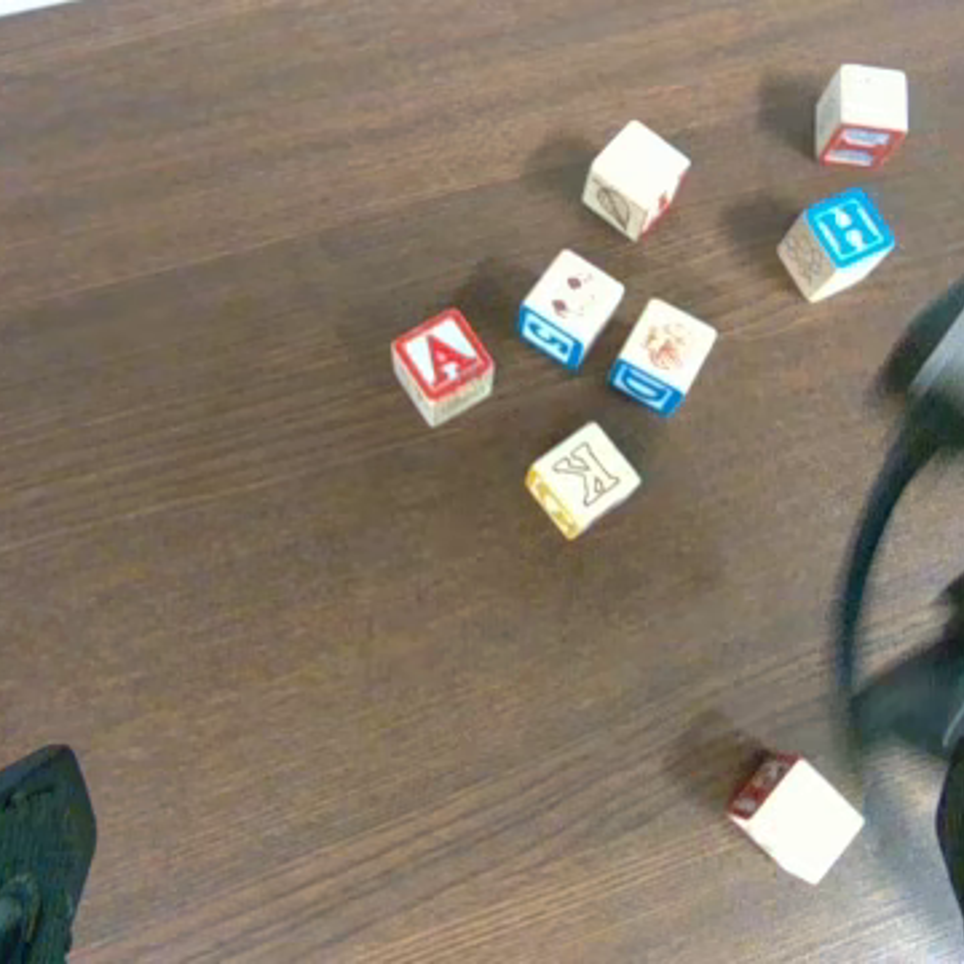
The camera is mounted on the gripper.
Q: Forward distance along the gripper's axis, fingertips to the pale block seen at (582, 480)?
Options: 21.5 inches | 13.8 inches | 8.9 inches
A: 8.9 inches
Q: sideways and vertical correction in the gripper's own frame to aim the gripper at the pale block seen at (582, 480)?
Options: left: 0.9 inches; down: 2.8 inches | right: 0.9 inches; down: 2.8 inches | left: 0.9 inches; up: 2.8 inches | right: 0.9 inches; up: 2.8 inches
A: right: 0.9 inches; down: 2.8 inches
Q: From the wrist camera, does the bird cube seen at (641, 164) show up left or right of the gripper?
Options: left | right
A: right
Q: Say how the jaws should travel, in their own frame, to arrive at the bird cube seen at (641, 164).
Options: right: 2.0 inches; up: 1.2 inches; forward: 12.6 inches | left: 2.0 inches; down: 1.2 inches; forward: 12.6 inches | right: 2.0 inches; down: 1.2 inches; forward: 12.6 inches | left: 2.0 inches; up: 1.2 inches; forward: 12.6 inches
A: right: 2.0 inches; up: 1.2 inches; forward: 12.6 inches
